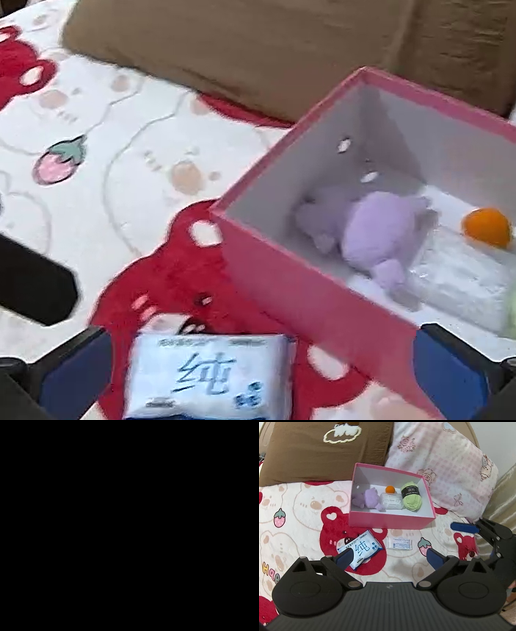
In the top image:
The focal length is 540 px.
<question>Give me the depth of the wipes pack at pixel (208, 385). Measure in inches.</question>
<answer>15.0 inches from the camera.</answer>
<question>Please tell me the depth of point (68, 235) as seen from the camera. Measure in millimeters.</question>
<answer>526 millimeters.</answer>
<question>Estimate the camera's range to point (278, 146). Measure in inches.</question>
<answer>16.5 inches from the camera.</answer>
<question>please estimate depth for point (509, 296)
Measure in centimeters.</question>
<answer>About 39.4 centimeters from the camera.</answer>
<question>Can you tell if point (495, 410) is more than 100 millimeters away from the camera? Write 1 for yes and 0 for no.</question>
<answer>0</answer>
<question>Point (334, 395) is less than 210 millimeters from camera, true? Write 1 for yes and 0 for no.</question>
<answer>0</answer>
